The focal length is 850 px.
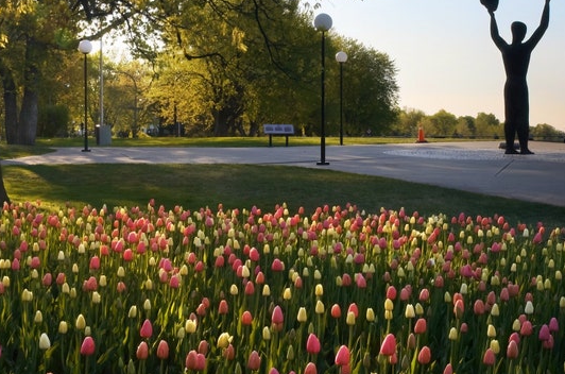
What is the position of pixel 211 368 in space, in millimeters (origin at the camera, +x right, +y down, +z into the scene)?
(-399, 1024, 4740)

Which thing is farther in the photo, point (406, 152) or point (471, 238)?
point (406, 152)

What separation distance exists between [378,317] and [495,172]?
52.1ft

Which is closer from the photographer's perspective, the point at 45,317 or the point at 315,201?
the point at 45,317

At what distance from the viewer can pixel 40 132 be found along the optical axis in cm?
6607

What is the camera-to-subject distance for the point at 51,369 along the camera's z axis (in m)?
4.68

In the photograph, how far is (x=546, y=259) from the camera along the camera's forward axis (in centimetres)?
790

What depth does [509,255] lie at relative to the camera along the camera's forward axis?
8.22 metres

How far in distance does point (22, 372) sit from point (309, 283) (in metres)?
2.63

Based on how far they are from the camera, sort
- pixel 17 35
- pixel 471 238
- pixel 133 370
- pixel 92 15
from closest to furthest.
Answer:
pixel 133 370, pixel 471 238, pixel 92 15, pixel 17 35

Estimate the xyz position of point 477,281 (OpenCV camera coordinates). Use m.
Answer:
(1.58, 0.76, 6.92)

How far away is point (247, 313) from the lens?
4.61 m

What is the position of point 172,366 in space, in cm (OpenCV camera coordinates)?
(-62, 101, 474)

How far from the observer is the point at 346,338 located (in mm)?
5403

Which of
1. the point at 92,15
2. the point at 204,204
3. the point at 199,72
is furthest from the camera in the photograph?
the point at 199,72

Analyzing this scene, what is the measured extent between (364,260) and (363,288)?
1.21 meters

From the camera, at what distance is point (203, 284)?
6394mm

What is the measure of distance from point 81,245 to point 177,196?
30.1 feet

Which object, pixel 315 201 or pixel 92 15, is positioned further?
pixel 92 15

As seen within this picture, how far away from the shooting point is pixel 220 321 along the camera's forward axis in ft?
18.4

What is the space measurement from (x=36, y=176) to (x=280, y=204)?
767 cm

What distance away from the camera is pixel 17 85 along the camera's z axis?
124ft

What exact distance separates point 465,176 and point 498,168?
2.71 meters
